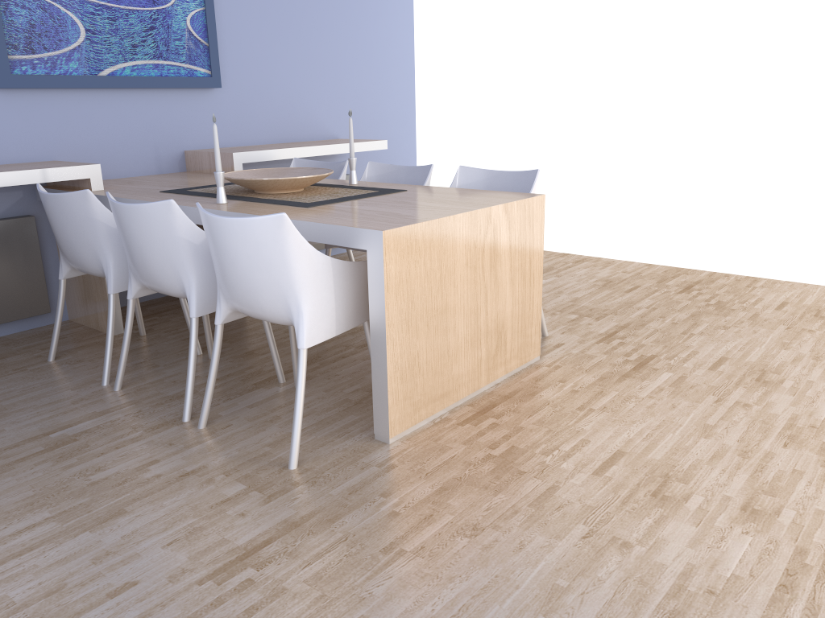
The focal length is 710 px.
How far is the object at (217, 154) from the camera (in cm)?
281.7
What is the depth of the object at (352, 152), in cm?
337.9
